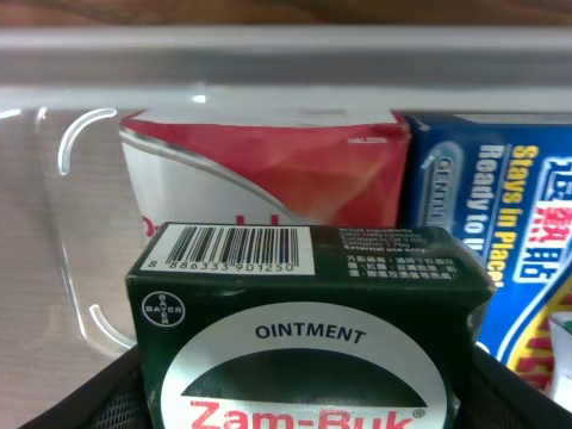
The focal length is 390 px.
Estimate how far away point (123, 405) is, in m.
0.070
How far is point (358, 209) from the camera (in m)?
0.096
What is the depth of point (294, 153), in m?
0.092
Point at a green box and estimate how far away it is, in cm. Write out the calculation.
Location: (305, 322)
Opposite edges: (135, 325), (474, 325)
Span in the image = 474 - 135 = 339 px
Physical span ~ 5.9 cm
Depth = focal length * physical span / span in the image = 390 * 5.9 / 339 = 6.8 cm
